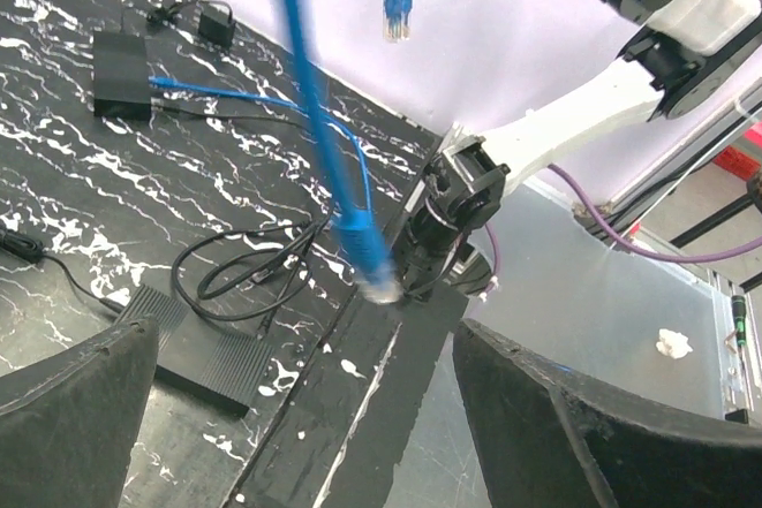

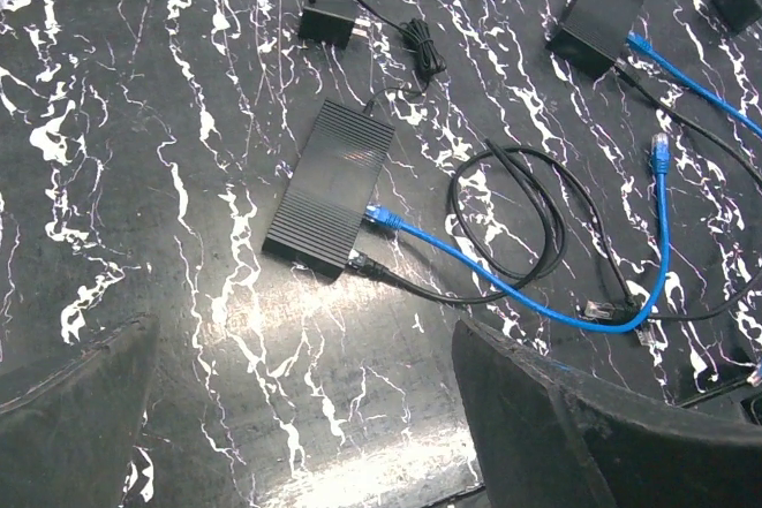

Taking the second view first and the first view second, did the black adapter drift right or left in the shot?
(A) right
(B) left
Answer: B
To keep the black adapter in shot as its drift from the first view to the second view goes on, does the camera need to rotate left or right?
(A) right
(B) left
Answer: A
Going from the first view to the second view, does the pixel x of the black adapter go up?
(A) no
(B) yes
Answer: B
